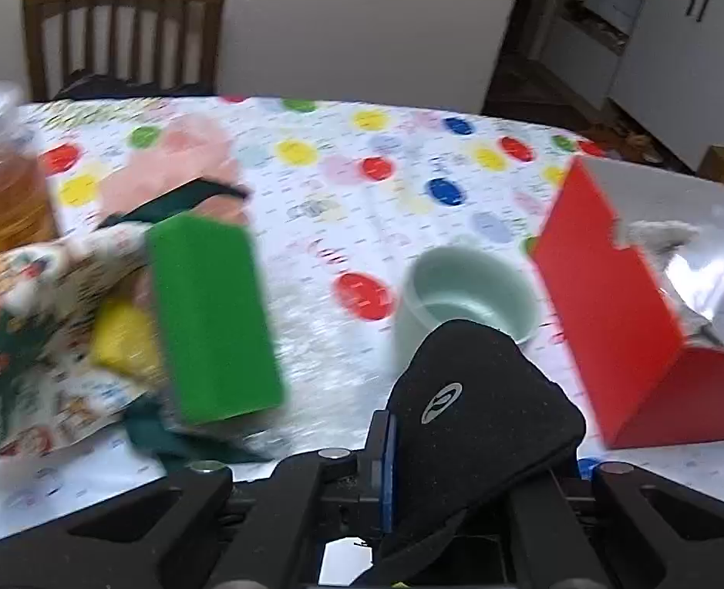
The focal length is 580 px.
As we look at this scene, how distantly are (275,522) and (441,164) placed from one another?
553 millimetres

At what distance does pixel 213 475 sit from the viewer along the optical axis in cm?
9.5

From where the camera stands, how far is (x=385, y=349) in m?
0.400

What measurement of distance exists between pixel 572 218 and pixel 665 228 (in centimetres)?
10.6

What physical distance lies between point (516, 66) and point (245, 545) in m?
3.386

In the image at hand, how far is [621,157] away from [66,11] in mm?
2262

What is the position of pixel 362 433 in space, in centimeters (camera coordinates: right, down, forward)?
(0.0, 8.4, 34.2)

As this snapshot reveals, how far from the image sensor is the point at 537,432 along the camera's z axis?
3.78 inches

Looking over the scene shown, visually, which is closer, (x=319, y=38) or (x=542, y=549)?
(x=542, y=549)

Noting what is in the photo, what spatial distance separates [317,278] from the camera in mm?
440

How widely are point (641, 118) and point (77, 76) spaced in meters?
2.343

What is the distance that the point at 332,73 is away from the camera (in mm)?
1335

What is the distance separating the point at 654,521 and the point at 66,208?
49.3 cm

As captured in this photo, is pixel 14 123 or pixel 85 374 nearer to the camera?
pixel 14 123

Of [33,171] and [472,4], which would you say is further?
[472,4]

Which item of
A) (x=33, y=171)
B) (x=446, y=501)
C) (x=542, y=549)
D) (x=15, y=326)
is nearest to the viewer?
(x=542, y=549)

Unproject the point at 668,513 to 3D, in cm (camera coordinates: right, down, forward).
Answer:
(4.9, 3.6, 8.0)

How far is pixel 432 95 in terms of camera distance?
4.782ft

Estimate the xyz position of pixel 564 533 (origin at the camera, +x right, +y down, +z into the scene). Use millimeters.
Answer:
(28, 34, 73)

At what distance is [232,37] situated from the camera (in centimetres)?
119.6

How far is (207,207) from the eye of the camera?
35.7 cm

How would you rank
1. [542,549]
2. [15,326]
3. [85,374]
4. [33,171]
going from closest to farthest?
[542,549] → [15,326] → [33,171] → [85,374]

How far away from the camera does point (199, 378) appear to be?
0.278 meters
